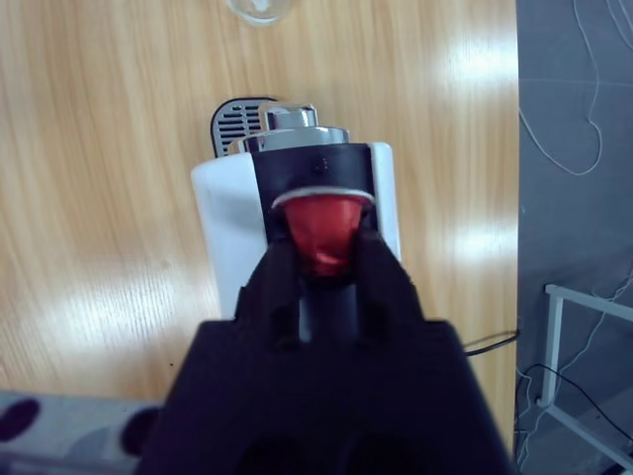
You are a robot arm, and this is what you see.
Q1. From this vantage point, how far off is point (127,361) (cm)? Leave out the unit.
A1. 30.8

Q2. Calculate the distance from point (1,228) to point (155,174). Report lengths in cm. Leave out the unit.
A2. 14.2

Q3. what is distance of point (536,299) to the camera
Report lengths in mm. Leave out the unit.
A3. 1526

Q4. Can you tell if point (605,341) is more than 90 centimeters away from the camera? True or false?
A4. True.

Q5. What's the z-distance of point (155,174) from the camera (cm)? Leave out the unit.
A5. 28.7

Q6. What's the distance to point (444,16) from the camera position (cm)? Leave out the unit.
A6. 34.9

